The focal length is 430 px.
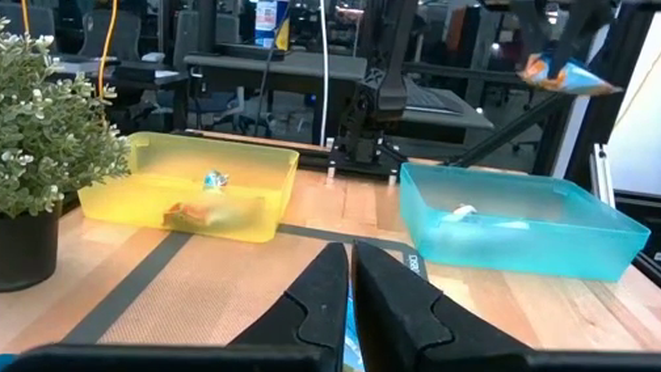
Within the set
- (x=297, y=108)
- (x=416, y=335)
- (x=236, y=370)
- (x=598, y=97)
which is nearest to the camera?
(x=236, y=370)

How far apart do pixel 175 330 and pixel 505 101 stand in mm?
3169

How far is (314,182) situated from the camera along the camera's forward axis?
70.4 centimetres

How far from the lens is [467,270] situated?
0.490 m

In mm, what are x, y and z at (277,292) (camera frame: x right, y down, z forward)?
(-52, 102, 403)

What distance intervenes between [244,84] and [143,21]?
254.8cm

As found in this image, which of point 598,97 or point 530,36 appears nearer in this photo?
point 530,36

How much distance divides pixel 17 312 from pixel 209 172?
0.343 meters

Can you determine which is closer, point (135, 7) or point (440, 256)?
point (440, 256)

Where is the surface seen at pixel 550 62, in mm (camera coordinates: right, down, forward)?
(229, -130, 460)

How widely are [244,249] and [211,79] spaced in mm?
683

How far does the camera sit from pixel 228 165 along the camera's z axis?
2.099 ft

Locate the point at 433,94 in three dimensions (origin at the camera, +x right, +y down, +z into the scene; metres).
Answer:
(0.316, -0.283, 1.343)

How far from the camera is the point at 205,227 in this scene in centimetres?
48.1

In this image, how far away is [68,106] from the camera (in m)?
0.317

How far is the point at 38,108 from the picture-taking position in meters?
0.280

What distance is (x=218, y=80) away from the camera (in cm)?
103.1

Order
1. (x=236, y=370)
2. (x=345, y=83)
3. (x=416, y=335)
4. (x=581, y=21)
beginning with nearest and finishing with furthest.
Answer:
(x=236, y=370), (x=416, y=335), (x=581, y=21), (x=345, y=83)

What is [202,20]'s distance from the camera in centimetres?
103.9

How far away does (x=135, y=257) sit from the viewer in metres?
0.426

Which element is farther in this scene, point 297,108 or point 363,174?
point 297,108

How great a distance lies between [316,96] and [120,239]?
0.679 metres

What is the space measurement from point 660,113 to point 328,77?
8.019 ft
